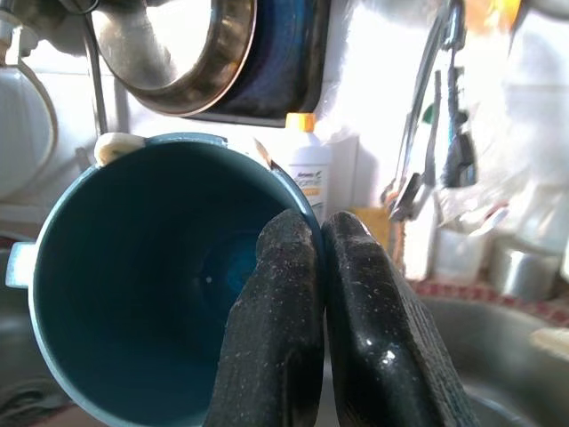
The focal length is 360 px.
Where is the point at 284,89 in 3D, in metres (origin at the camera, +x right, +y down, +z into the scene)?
(0.000, -0.164, 0.496)

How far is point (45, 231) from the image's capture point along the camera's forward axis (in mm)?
101

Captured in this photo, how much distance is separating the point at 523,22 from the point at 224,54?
1.280 ft

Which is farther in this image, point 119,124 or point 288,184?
point 119,124

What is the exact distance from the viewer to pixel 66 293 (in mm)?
106

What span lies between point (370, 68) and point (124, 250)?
468 millimetres

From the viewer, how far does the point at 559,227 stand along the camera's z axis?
0.464 meters

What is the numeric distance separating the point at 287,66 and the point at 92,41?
0.305 metres

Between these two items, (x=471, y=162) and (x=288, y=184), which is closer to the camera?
(x=288, y=184)

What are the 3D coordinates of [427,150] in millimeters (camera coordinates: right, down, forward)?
(141, -57, 356)

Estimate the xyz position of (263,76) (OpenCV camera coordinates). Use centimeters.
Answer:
(-2.9, -18.1, 49.2)

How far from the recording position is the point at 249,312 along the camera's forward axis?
6.1cm

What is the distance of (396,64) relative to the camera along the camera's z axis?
500 millimetres

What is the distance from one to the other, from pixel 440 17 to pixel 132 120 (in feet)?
1.553

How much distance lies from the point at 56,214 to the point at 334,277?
0.269 feet

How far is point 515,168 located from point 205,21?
1.305 feet

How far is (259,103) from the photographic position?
20.05 inches

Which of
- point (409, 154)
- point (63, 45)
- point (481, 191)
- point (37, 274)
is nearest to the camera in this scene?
point (37, 274)

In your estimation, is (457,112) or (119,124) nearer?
(457,112)

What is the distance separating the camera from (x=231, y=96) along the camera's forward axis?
0.509m

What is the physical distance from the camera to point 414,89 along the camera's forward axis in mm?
454

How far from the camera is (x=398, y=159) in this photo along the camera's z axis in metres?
0.501

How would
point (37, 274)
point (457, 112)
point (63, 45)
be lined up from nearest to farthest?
point (37, 274) → point (457, 112) → point (63, 45)
